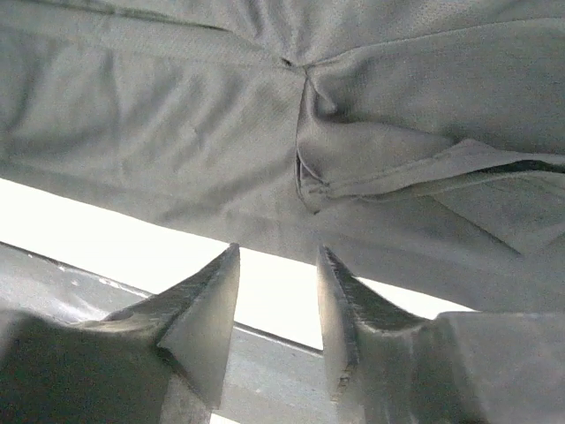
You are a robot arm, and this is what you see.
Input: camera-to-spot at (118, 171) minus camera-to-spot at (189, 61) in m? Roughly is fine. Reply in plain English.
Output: Depth-wise, the spot at (118, 171) exceeds the spot at (189, 61) by 0.05 m.
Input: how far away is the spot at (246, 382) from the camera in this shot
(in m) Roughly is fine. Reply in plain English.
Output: The z-distance from the camera to the spot at (246, 382) is 0.29 m.
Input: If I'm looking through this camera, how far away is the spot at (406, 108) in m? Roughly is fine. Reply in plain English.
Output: The depth at the spot at (406, 108) is 0.17 m.
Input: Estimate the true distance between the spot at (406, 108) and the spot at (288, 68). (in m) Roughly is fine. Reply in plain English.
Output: A string stretched from the spot at (406, 108) to the spot at (288, 68) would measure 0.06 m.
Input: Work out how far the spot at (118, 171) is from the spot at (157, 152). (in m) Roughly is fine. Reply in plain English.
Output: The spot at (118, 171) and the spot at (157, 152) are 0.04 m apart.
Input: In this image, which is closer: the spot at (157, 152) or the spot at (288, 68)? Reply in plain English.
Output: Looking at the spot at (157, 152) and the spot at (288, 68), what sits nearer the lens is the spot at (288, 68).
